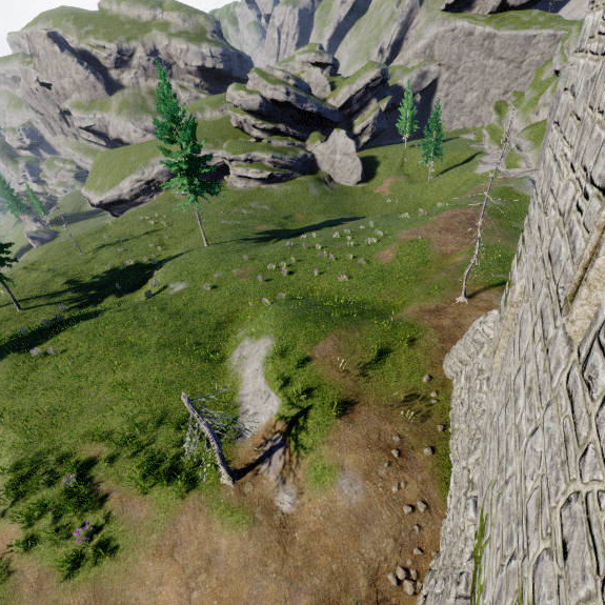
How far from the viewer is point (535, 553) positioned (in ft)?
12.0

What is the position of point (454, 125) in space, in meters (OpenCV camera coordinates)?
(30.84, -35.86, 70.18)

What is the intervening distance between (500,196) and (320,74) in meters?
46.5

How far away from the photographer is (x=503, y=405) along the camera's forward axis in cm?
695

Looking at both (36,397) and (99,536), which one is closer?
(99,536)

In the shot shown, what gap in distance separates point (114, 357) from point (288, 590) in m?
15.4

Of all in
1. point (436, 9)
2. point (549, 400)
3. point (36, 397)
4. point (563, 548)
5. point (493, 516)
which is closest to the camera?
point (563, 548)

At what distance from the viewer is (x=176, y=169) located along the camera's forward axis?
1214 inches

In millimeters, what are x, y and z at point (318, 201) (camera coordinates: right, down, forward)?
(2391, -15265, 51773)

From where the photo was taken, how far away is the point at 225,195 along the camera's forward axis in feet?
174

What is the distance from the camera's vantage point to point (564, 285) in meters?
4.58

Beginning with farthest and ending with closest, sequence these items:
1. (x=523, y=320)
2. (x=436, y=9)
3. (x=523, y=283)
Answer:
(x=436, y=9), (x=523, y=283), (x=523, y=320)

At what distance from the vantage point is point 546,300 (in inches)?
209

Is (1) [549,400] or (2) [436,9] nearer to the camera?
(1) [549,400]

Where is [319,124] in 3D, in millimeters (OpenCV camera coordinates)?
(3007, -31770, 61541)

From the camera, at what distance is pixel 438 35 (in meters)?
64.9

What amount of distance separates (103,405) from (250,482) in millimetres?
9518

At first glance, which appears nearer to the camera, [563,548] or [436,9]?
[563,548]

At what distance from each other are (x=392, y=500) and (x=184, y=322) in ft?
54.4

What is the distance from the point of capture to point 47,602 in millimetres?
10661

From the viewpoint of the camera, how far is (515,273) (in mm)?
8914

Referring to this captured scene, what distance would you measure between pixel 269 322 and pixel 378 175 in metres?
49.8

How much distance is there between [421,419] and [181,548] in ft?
30.3
